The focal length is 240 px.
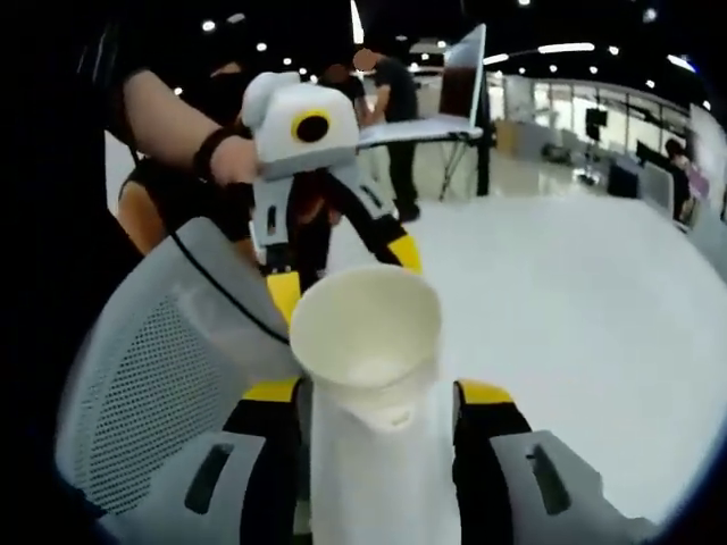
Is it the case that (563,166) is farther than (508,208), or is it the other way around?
(563,166)

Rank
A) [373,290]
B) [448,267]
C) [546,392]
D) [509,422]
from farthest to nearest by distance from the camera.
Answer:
[448,267] → [546,392] → [373,290] → [509,422]

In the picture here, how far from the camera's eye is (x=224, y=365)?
15.2cm

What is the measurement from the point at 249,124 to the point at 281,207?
0.074 meters

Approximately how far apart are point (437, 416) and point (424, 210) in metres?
0.373

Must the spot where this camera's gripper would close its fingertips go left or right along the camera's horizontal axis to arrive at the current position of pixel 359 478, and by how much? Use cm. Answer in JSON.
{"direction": "left", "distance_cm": 2.3}

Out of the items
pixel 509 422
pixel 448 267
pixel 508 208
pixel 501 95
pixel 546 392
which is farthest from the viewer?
pixel 501 95

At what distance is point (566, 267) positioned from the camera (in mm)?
270

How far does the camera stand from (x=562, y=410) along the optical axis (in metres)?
0.135

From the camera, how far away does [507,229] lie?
361 mm

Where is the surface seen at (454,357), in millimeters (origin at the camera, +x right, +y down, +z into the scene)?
(71, 73, 202)

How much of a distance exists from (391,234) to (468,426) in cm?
12.9

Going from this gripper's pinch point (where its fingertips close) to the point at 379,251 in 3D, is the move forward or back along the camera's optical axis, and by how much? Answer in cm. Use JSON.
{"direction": "forward", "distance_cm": 4.1}

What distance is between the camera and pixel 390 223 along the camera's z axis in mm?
170

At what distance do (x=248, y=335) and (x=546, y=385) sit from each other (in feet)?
0.862

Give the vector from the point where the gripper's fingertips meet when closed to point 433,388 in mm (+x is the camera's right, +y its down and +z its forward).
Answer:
(36, 38, 54)

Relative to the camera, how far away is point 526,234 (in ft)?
1.135

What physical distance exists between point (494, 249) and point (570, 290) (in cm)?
12.9

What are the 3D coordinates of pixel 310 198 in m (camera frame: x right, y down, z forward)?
(-0.058, -0.070, 0.200)

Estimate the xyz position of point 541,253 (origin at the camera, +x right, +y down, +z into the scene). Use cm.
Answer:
(24.9, -3.5, 30.2)

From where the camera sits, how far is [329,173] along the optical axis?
0.177 meters

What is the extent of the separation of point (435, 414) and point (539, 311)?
16.3 centimetres

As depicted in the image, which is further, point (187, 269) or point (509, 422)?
point (187, 269)

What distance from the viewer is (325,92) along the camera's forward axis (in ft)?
0.419

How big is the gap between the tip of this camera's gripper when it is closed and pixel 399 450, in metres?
0.075

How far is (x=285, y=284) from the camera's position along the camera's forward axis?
147mm

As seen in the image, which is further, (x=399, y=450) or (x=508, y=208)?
(x=508, y=208)
